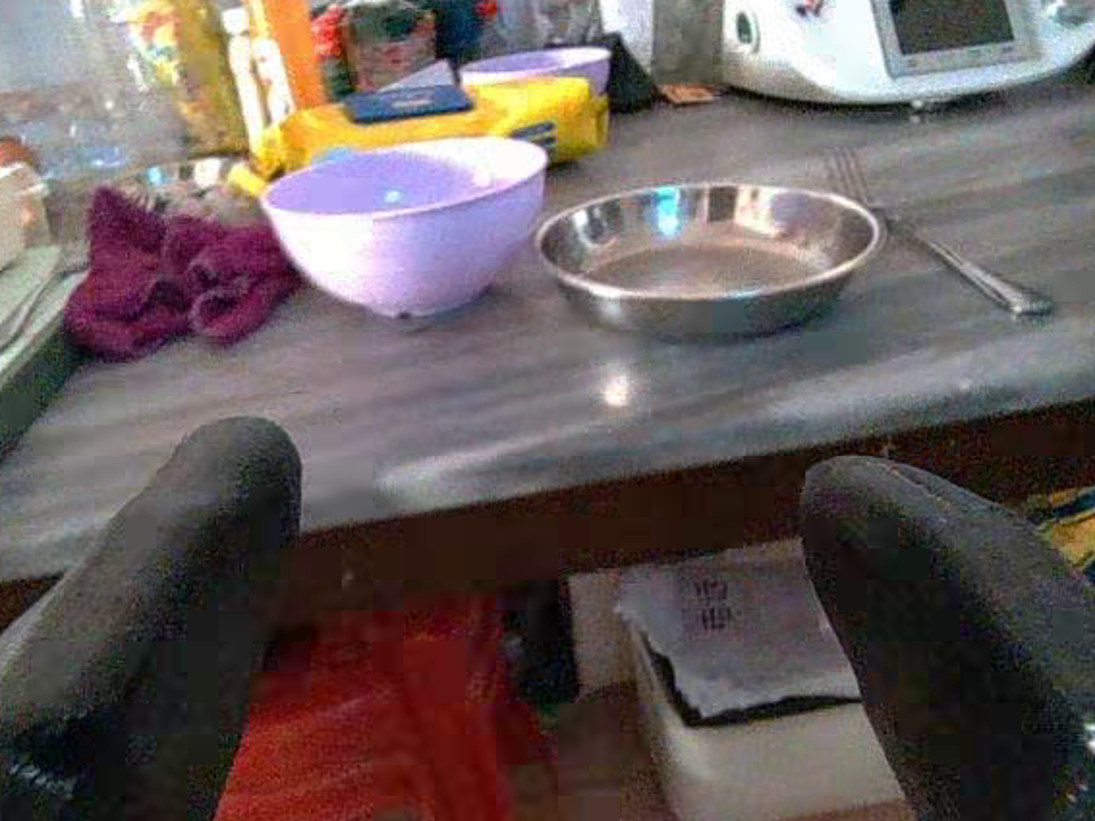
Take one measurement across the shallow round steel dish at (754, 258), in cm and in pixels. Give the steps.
Actual span ≈ 14.1 cm
Edges: (548, 265), (874, 254)
Span in the image = √((874 - 548)² + (265 - 254)²) = 326 px
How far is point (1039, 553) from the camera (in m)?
0.073
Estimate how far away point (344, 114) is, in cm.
55.9
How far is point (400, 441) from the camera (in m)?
0.295
